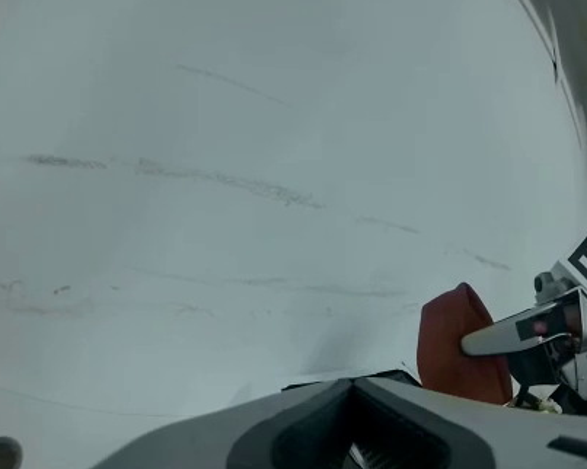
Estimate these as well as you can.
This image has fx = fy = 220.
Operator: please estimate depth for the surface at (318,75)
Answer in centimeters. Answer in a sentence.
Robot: Looking through the camera, the surface at (318,75) is about 24.9 centimetres away.
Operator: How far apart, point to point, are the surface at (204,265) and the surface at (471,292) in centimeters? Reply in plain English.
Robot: Straight-line distance, the surface at (204,265) to the surface at (471,292): 29.7 centimetres.
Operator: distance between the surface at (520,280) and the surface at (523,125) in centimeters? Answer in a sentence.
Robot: A string stretched from the surface at (520,280) to the surface at (523,125) would measure 52.3 centimetres.
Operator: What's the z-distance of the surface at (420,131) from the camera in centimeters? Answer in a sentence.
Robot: The surface at (420,131) has a depth from the camera of 29.9 centimetres.
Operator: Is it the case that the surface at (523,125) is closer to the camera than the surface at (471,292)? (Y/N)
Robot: N
